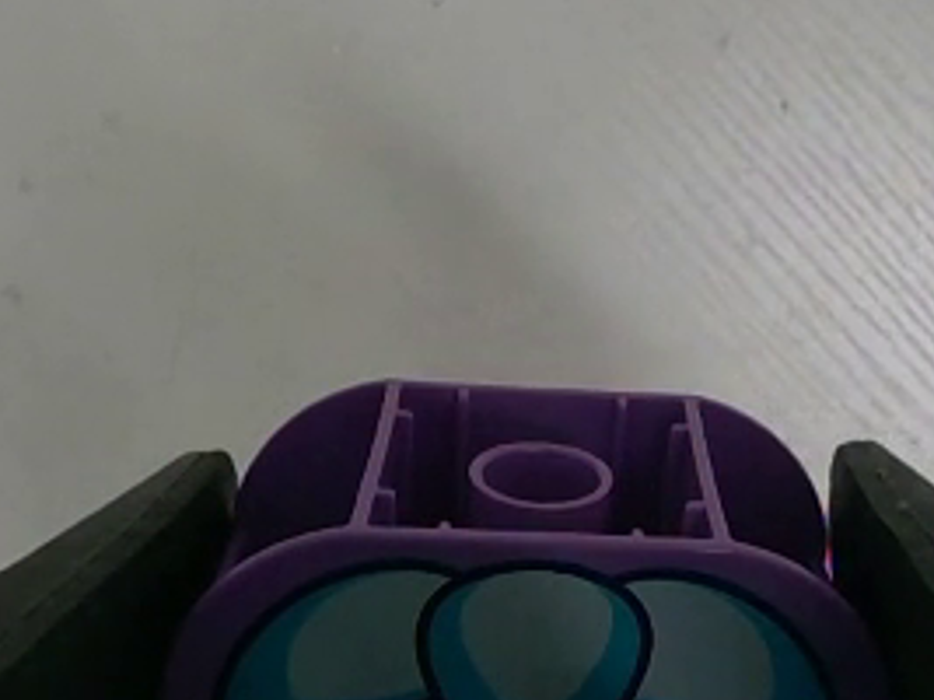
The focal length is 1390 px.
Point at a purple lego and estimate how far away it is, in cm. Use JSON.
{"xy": [522, 642], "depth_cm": 11.4}
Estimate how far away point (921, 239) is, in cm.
24.6
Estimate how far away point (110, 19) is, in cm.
24.5
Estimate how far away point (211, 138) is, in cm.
24.6
